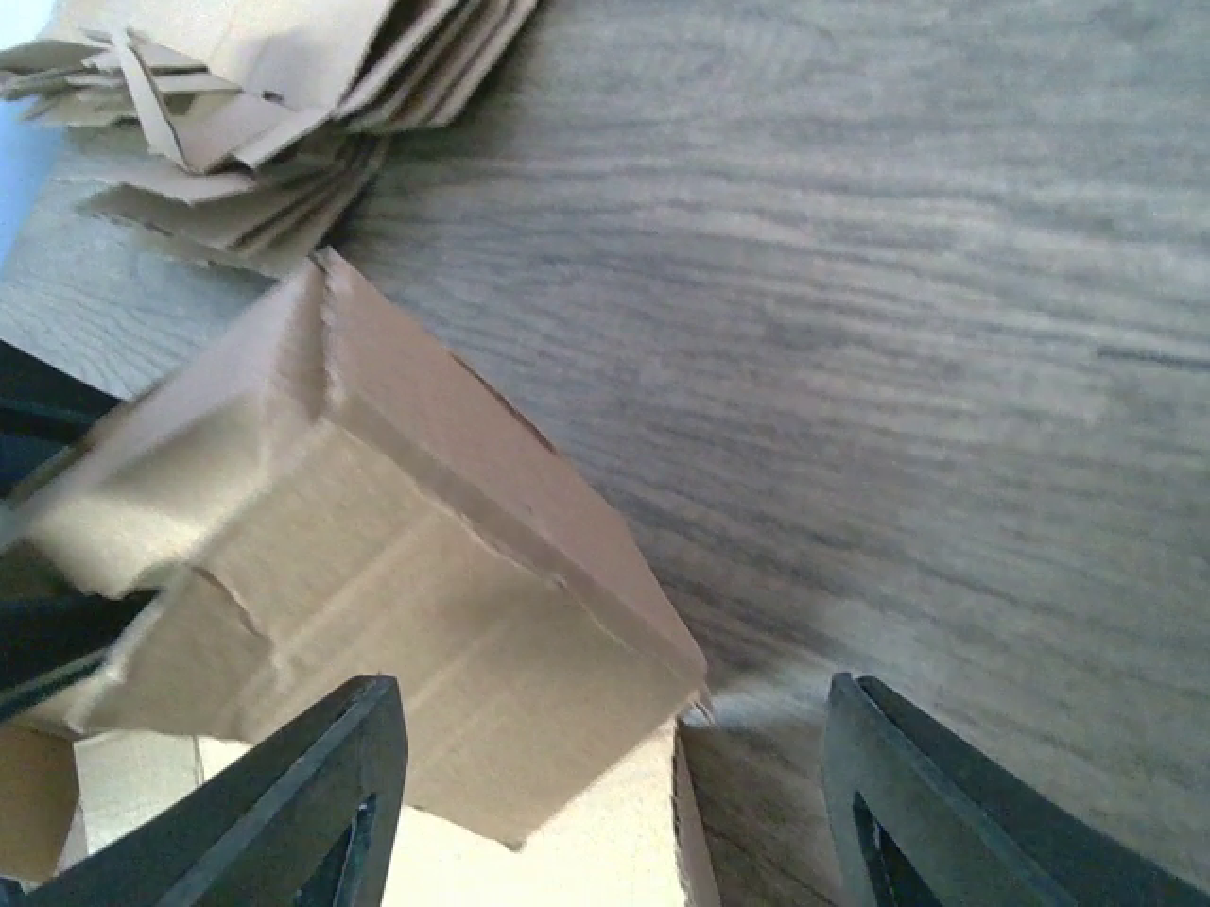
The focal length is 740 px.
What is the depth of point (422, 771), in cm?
12.1
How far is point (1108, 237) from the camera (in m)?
0.15
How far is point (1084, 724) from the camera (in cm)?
13.2
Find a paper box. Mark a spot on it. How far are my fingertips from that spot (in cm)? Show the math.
Where the fingertips would meet: pixel (613, 719), depth ≈ 9.5 cm
Paper box: pixel (343, 511), depth ≈ 9.2 cm
Ahead = object depth − fingertip depth = 9.2 − 9.5 = -0.3 cm
Right of the fingertips ≈ -3.4 cm
Down from the fingertips ≈ -2.7 cm
Straight-line distance = √(ahead² + right² + down²) = √((-0.3)² + (-3.4)² + (-2.7)²) = 4.4 cm
